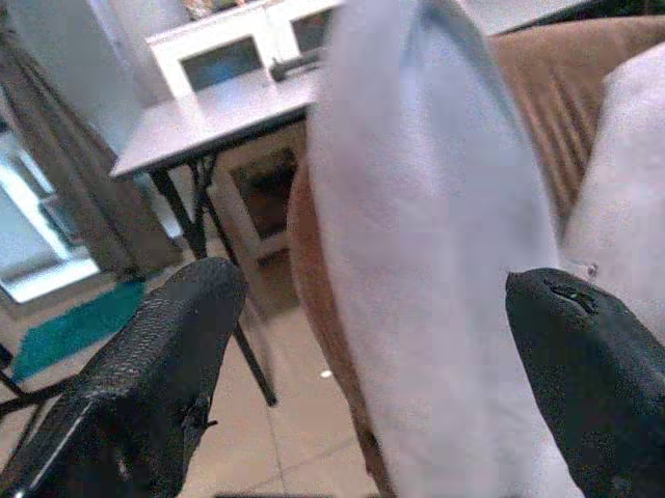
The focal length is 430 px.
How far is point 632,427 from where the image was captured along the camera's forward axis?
0.197ft

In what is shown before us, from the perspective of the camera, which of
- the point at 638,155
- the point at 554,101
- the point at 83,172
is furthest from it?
the point at 83,172

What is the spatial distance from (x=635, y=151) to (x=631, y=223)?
8.4 cm

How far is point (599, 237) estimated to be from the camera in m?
0.478

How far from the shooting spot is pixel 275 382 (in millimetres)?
1093

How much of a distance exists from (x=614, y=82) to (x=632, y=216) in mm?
212

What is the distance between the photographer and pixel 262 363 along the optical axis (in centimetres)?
115.7

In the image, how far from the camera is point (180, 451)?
0.227 feet

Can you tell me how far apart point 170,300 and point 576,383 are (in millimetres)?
71

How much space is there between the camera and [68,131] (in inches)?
50.92

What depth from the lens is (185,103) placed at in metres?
1.043

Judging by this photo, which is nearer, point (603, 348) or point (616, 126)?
point (603, 348)

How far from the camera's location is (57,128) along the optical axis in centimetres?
128.7

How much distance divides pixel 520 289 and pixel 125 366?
0.074 meters

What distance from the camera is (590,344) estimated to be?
0.227 ft

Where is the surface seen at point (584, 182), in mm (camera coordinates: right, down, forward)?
(313, -88, 538)

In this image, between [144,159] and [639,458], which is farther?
[144,159]

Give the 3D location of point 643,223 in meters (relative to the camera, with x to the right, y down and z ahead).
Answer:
(0.314, -0.029, 0.435)

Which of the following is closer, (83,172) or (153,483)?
(153,483)

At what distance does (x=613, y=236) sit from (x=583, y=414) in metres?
0.470

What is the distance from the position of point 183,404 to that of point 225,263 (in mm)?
35

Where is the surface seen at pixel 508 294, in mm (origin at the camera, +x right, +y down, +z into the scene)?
(38, 10, 95)

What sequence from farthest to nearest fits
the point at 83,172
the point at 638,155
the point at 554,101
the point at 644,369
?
the point at 83,172, the point at 554,101, the point at 638,155, the point at 644,369
